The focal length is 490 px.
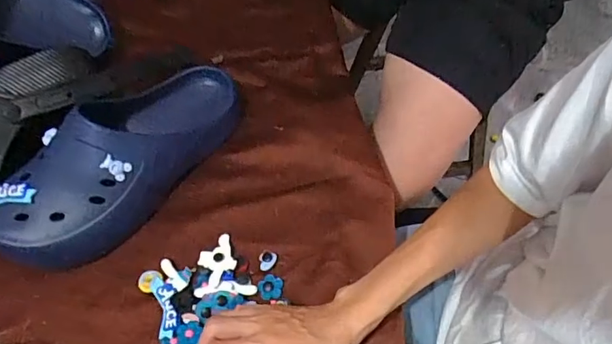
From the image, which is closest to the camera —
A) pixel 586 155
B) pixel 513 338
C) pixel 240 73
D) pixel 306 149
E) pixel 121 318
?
pixel 586 155

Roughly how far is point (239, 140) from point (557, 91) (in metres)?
0.355

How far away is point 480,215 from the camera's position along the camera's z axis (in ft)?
1.420

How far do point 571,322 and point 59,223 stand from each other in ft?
1.517

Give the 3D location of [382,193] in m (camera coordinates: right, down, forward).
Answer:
(0.091, 0.025, 0.564)

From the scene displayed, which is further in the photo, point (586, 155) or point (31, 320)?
point (31, 320)

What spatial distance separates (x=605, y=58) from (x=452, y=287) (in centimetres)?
33.1

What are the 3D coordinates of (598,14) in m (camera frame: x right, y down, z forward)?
(1.013, -0.542, 1.636)

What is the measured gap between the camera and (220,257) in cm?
51.1

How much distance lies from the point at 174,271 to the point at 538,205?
362mm

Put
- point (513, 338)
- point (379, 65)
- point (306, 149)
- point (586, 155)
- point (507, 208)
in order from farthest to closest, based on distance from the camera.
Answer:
point (379, 65), point (306, 149), point (507, 208), point (513, 338), point (586, 155)

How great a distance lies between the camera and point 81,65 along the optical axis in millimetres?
593

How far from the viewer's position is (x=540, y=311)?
0.308 meters

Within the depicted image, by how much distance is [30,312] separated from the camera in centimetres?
51.4

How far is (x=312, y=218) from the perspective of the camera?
0.541 metres

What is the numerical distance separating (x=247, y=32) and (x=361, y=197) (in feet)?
1.012

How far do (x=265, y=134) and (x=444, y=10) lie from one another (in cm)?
37.1

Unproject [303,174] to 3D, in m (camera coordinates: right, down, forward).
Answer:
(-0.001, 0.004, 0.563)

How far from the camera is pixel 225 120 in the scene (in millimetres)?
600

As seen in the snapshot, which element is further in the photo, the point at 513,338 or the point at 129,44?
the point at 129,44

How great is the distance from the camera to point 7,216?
1.652ft

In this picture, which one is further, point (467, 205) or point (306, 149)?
point (306, 149)

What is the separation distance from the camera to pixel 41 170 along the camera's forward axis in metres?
0.507
